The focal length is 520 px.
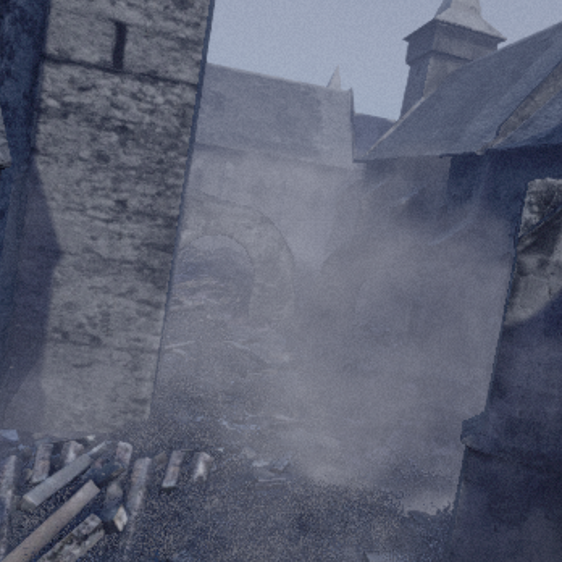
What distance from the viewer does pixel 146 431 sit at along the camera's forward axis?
956 centimetres

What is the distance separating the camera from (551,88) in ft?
51.7

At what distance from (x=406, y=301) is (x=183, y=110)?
14.3m

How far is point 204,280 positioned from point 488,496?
679 inches

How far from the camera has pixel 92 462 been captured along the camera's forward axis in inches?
333

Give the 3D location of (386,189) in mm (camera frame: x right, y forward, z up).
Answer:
(5158, 24501, 4479)

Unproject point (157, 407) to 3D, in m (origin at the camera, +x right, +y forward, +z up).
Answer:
(-2.53, 11.14, -2.57)

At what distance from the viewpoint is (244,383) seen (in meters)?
13.0

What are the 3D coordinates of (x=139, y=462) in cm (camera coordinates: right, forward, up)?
(-211, 820, -269)

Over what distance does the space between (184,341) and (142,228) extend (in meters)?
6.28

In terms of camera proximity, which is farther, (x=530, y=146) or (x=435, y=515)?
(x=530, y=146)

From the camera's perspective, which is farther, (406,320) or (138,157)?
(406,320)

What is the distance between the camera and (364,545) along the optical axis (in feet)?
25.2

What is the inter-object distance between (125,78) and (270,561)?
7719mm

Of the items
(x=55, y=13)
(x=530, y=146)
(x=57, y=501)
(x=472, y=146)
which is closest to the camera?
(x=57, y=501)

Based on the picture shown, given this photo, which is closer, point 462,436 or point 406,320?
point 462,436

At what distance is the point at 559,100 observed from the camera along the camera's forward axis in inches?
595

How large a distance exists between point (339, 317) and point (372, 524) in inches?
403

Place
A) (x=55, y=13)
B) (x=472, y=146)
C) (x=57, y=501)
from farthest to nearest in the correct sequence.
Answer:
(x=472, y=146), (x=55, y=13), (x=57, y=501)

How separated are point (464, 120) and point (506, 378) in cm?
1612

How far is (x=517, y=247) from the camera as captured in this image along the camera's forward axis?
5.97 m

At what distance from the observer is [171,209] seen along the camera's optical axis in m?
9.37

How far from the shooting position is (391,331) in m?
21.0
